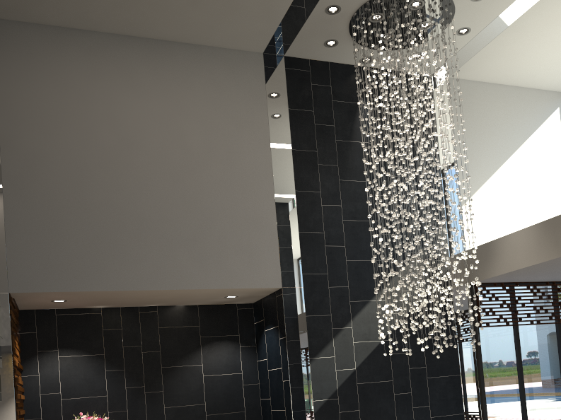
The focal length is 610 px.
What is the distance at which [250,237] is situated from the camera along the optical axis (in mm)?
7947

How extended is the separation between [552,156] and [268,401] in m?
6.02

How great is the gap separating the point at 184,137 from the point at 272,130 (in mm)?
1194

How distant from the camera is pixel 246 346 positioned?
882cm

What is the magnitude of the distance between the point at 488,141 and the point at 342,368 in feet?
14.2

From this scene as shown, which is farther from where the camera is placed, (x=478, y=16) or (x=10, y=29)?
(x=478, y=16)

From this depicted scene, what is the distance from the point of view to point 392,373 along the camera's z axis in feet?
26.5

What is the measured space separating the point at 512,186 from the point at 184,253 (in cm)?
527

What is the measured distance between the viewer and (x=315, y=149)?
8.65m

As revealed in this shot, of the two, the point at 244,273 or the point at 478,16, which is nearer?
the point at 244,273

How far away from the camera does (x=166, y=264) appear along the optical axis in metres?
7.48

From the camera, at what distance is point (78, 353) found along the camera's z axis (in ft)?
26.3

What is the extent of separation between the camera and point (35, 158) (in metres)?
7.35

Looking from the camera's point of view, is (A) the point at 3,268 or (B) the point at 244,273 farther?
(B) the point at 244,273

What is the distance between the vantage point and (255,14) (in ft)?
26.2

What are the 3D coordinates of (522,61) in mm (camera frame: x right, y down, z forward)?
(3525, -2096, 9505)

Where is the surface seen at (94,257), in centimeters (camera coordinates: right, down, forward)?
(-216, 55, 723)

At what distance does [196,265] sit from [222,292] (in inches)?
21.4

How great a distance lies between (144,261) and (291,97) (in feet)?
9.97

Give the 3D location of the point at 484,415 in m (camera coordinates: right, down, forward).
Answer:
(2.95, 2.90, 8.30)

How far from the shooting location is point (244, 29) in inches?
325

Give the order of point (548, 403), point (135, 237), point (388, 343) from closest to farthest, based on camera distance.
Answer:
point (135, 237), point (388, 343), point (548, 403)

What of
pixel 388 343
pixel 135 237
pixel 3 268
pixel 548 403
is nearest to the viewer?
pixel 3 268
